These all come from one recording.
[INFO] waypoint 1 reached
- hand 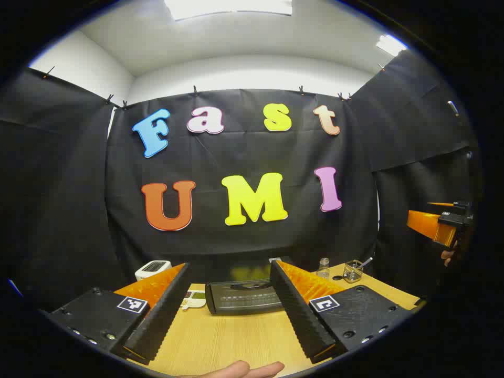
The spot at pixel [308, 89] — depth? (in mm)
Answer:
1137 millimetres.
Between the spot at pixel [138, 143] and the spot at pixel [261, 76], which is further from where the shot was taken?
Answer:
The spot at pixel [261, 76].
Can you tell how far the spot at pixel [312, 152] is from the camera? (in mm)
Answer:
979 millimetres.
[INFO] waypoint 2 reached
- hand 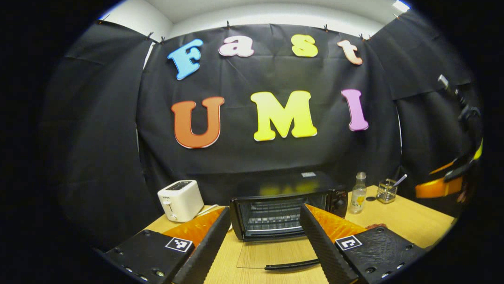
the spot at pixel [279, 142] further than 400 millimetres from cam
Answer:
Yes.
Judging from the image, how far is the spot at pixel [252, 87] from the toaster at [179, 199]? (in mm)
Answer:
716 millimetres.
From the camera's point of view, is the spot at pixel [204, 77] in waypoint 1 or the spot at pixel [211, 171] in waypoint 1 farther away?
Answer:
The spot at pixel [204, 77] in waypoint 1.
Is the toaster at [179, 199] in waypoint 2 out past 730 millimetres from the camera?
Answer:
No.
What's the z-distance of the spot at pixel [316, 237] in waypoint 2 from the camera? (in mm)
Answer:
81 millimetres.
